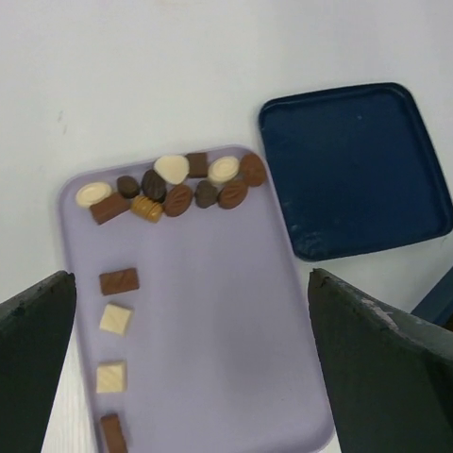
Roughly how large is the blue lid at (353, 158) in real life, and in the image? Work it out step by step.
Actual span ~ 18.8 cm
Endpoints: (336, 89), (376, 250)
Apparent span = sqrt((376 - 336)**2 + (250 - 89)**2) = 166 px
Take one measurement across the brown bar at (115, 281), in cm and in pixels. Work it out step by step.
Actual span ~ 3.7 cm
Endpoints: (100, 285), (138, 277)
Apparent span = sqrt((138 - 100)**2 + (285 - 277)**2) = 39 px
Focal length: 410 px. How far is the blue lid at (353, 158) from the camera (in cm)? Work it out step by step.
Depth = focal length * actual span / apparent span = 410 * 18.8 / 166 = 46.4 cm
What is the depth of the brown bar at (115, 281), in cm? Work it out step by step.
Depth = focal length * actual span / apparent span = 410 * 3.7 / 39 = 38.9 cm
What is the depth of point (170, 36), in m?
0.472
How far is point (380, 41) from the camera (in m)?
0.491
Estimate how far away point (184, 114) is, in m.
0.448
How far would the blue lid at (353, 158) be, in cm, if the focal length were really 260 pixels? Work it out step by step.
Depth = focal length * actual span / apparent span = 260 * 18.8 / 166 = 29.4 cm
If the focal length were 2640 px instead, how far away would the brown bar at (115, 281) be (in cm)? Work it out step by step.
Depth = focal length * actual span / apparent span = 2640 * 3.7 / 39 = 250.5 cm
